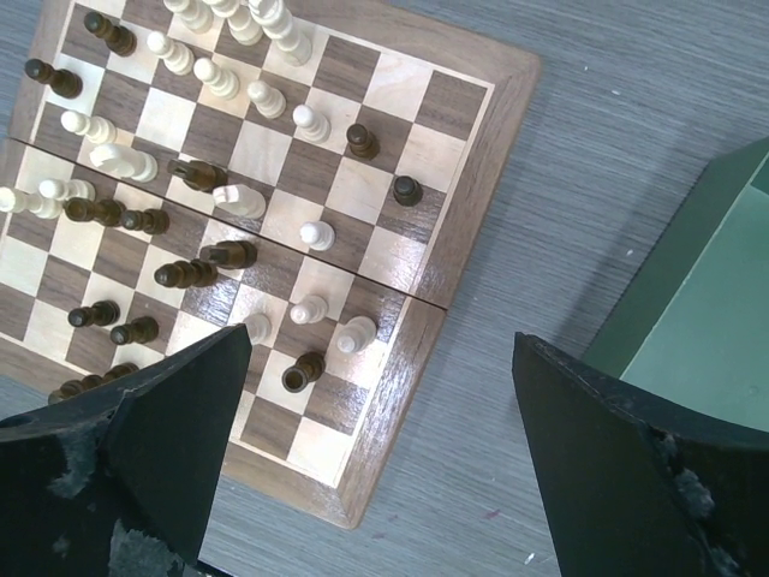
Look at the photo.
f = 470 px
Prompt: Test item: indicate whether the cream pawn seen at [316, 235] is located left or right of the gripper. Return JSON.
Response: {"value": "left"}

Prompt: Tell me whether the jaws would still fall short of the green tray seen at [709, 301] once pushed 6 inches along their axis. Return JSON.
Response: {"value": false}

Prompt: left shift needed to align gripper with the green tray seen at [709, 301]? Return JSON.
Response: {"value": false}

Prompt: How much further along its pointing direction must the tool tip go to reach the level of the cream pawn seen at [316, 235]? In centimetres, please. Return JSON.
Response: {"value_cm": 8.9}

